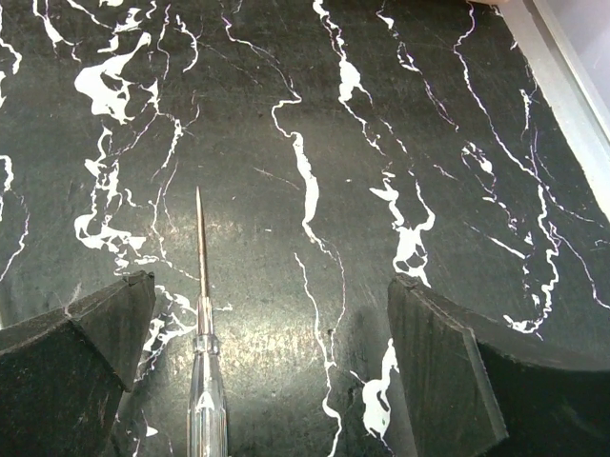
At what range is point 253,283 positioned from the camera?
17.4 centimetres

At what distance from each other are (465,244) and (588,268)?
6.1 cm

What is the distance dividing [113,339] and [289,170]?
0.113m

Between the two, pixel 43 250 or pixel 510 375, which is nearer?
pixel 510 375

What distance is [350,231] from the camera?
7.47 inches

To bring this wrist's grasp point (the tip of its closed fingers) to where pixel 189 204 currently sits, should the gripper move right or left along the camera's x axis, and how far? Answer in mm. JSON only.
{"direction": "left", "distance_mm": 39}

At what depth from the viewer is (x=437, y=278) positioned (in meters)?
0.187

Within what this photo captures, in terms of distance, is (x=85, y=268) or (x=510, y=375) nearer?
(x=510, y=375)

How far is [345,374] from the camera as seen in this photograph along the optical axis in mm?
165

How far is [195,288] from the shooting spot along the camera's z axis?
170mm

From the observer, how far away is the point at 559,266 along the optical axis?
0.198 meters

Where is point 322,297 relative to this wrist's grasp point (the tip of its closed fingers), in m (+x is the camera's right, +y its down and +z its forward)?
(0.021, 0.010, 0.027)

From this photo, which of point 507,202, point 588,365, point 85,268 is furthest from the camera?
point 507,202

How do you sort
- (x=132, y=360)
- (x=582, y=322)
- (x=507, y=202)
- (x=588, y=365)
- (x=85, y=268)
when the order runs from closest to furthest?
(x=588, y=365) → (x=132, y=360) → (x=85, y=268) → (x=582, y=322) → (x=507, y=202)

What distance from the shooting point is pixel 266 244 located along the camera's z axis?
0.182 meters

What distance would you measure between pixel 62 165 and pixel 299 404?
14.7 centimetres

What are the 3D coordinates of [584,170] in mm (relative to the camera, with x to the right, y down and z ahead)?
(150, -31, 227)

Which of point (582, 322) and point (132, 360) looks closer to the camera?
point (132, 360)

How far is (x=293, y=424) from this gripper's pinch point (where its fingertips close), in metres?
0.056

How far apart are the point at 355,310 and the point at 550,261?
0.325ft

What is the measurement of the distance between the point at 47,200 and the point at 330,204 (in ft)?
0.412

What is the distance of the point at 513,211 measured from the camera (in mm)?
206

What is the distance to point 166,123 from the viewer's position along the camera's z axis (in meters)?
0.199

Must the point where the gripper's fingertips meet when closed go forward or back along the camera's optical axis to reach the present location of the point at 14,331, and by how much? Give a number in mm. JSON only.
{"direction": "back", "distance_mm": 60}

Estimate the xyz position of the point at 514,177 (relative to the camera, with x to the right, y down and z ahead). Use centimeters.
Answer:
(10.7, -2.6, 21.5)

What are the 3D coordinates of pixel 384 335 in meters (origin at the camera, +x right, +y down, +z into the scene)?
(0.033, 0.045, 0.173)

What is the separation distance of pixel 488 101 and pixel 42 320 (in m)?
0.233
